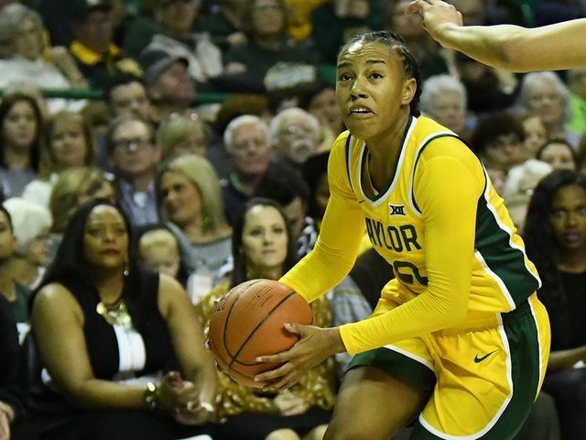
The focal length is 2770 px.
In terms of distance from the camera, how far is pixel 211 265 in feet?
47.1

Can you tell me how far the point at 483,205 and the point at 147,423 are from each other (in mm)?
3806

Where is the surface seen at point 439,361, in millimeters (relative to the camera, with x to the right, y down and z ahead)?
(448, 431, 8435)

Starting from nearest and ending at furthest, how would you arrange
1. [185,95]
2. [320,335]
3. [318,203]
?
[320,335] < [318,203] < [185,95]

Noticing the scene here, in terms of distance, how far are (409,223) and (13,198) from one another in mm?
6644

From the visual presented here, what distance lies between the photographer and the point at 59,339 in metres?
11.7

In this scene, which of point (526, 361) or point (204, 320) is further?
point (204, 320)

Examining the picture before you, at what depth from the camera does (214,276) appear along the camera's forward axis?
540 inches

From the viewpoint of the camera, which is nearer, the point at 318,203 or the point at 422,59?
the point at 318,203

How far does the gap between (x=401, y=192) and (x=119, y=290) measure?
14.1 ft

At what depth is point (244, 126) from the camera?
639 inches

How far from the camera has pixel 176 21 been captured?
66.7 ft

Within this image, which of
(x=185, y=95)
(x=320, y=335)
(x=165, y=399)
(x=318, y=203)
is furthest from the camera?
(x=185, y=95)

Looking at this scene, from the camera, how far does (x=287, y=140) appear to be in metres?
16.6

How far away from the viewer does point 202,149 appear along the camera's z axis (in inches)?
653

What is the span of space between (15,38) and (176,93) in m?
1.11

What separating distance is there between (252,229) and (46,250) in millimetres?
1581

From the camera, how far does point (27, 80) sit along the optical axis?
57.1 feet

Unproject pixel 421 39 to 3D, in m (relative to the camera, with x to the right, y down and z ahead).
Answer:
(0.93, -1.31, 20.07)

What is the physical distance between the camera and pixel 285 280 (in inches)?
346

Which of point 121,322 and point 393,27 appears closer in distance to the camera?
point 121,322

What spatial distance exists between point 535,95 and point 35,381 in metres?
7.40

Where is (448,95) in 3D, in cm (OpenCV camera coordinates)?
(98, -78, 1749)
